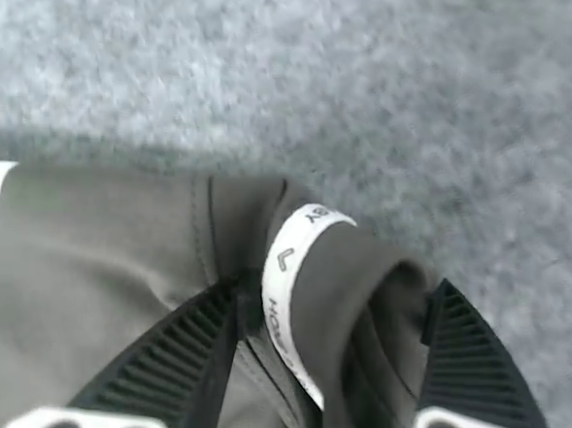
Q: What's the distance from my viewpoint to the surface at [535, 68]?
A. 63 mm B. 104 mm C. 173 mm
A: B. 104 mm
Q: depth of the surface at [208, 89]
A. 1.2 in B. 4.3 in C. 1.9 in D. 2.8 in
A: B. 4.3 in
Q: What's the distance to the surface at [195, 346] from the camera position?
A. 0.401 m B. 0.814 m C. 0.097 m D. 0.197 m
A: C. 0.097 m
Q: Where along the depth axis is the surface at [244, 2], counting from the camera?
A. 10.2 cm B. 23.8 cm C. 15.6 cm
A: A. 10.2 cm
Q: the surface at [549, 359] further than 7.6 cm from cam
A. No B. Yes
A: B. Yes
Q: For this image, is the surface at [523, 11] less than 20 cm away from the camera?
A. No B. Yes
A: B. Yes
